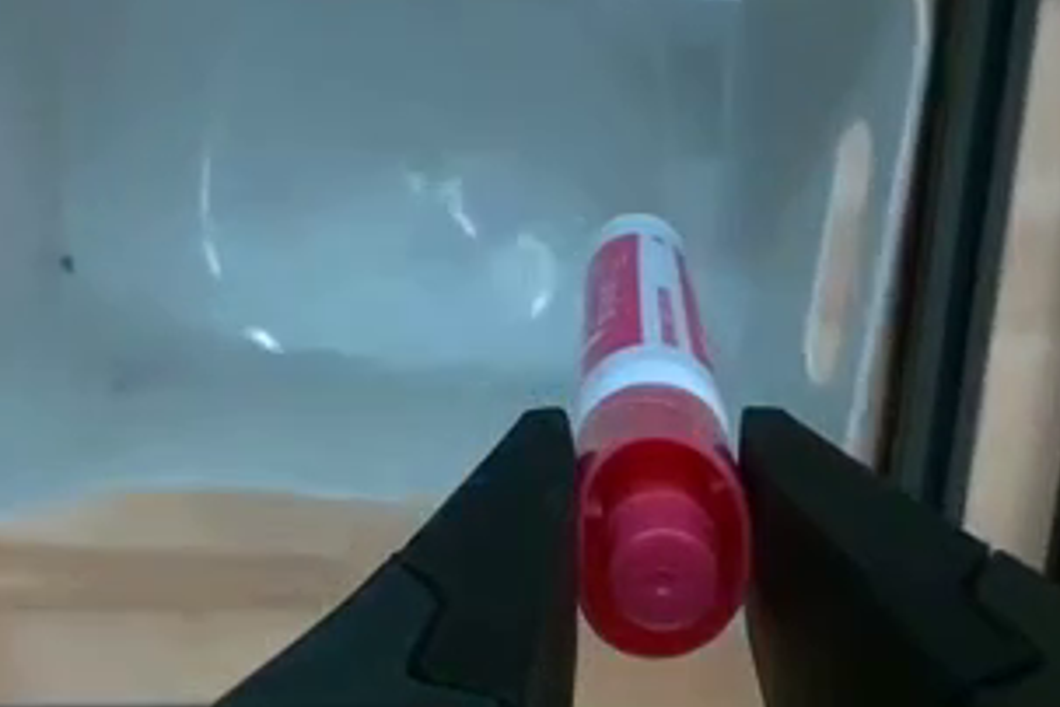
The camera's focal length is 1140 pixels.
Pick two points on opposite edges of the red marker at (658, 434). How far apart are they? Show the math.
True size ≈ 1.4 cm
Opposite edges: (579, 438), (729, 432)
Size in the image = √((729 − 579)² + (438 − 432)²) = 150 px
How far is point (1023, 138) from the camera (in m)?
0.303
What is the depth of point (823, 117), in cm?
26.5
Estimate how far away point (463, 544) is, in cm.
7.7
